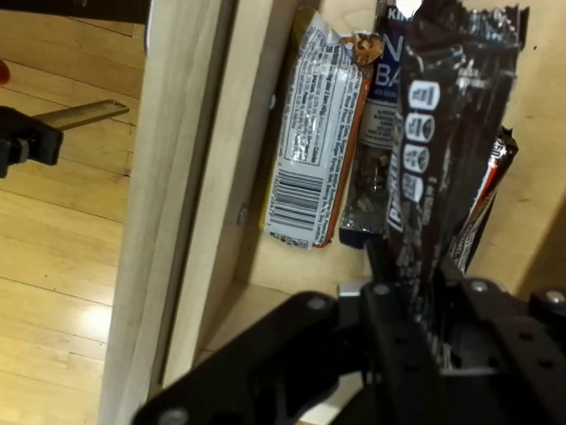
1. How far from the camera would you say the blue-labelled bar at 377,115 is? No need to be exact.
24 cm
2. What's the as-the-crow-flies distance from the blue-labelled bar at 377,115 to the dark brown bar at 448,137? No need to be exact.
13 cm
3. Whats the length of the white-labelled bar at 313,137
No need to be exact.
12 cm
4. Is the dark brown bar at 448,137 or is the white-labelled bar at 313,137 the farther one from the camera?
the white-labelled bar
5. 7.8 cm: is the white-labelled bar at 313,137 wider than that? True or false?
false
